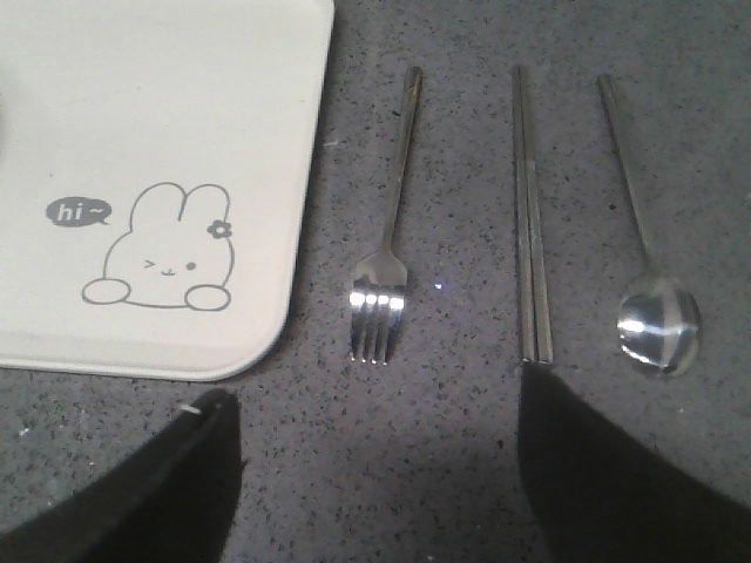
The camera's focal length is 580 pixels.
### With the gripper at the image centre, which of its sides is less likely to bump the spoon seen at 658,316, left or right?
Left.

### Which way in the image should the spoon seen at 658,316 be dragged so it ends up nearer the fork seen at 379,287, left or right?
Left.

